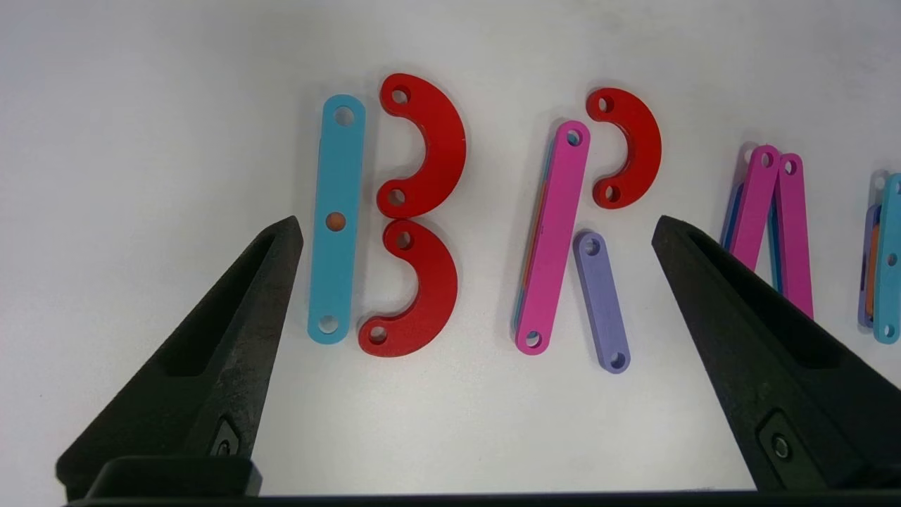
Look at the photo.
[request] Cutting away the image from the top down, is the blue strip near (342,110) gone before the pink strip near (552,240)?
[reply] yes
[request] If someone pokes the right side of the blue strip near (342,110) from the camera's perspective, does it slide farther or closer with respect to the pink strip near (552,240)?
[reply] farther
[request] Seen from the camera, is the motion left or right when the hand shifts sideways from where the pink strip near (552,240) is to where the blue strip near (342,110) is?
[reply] left
